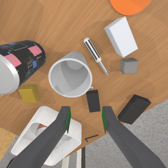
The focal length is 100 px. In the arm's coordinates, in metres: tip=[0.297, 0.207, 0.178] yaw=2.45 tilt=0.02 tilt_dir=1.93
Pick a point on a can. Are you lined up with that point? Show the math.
Can: at (19, 64)
Where the gripper would land: (85, 72)
Offset right in the image ~ -0.094 m
Offset up in the image ~ 0.038 m
Image right, in the arm's axes = (cos(yaw), sin(yaw)) = (cos(2.45), sin(2.45)) = (-0.770, 0.638)
Image up, in the arm's axes = (-sin(yaw), cos(yaw)) = (-0.638, -0.770)
Move = offset right * image right + offset up * image up = -0.094 * (-0.770, 0.638) + 0.038 * (-0.638, -0.770) = (0.048, -0.089) m
Target = tip + move = (0.297, 0.207) + (0.048, -0.089) = (0.345, 0.118) m
Length of the move = sqrt(0.048**2 + (-0.089)**2) = 0.101 m
Lined up (within 0.02 m)? 0.101 >= 0.02, so no
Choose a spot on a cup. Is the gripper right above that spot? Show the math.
Cup: at (70, 75)
Where the gripper would land: (85, 72)
Offset right in the image ~ -0.032 m
Offset up in the image ~ -0.013 m
Image right, in the arm's axes = (cos(yaw), sin(yaw)) = (cos(2.45), sin(2.45)) = (-0.770, 0.638)
Image up, in the arm's axes = (-sin(yaw), cos(yaw)) = (-0.638, -0.770)
Move = offset right * image right + offset up * image up = -0.032 * (-0.770, 0.638) + (-0.013) * (-0.638, -0.770) = (0.033, -0.010) m
Target = tip + move = (0.297, 0.207) + (0.033, -0.010) = (0.330, 0.197) m
Length of the move = sqrt(0.033**2 + (-0.010)**2) = 0.034 m
Lined up (within 0.02 m)? 0.034 >= 0.02, so no
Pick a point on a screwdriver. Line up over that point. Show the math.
Screwdriver: at (94, 53)
Where the gripper would land: (85, 72)
Offset right in the image ~ 0.023 m
Offset up in the image ~ 0.031 m
Image right, in the arm's axes = (cos(yaw), sin(yaw)) = (cos(2.45), sin(2.45)) = (-0.770, 0.638)
Image up, in the arm's axes = (-sin(yaw), cos(yaw)) = (-0.638, -0.770)
Move = offset right * image right + offset up * image up = 0.023 * (-0.770, 0.638) + 0.031 * (-0.638, -0.770) = (-0.037, -0.009) m
Target = tip + move = (0.297, 0.207) + (-0.037, -0.009) = (0.260, 0.198) m
Length of the move = sqrt((-0.037)**2 + (-0.009)**2) = 0.038 m
Lined up already (within 0.02 m)? 0.038 >= 0.02, so no
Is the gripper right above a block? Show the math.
Block: at (129, 65)
Where the gripper would land: (85, 72)
Offset right in the image ~ 0.098 m
Offset up in the image ~ 0.006 m
Image right, in the arm's axes = (cos(yaw), sin(yaw)) = (cos(2.45), sin(2.45)) = (-0.770, 0.638)
Image up, in the arm's axes = (-sin(yaw), cos(yaw)) = (-0.638, -0.770)
Move = offset right * image right + offset up * image up = 0.098 * (-0.770, 0.638) + 0.006 * (-0.638, -0.770) = (-0.079, 0.058) m
Target = tip + move = (0.297, 0.207) + (-0.079, 0.058) = (0.218, 0.265) m
Length of the move = sqrt((-0.079)**2 + 0.058**2) = 0.098 m
Lined up (within 0.02 m)? 0.098 >= 0.02, so no
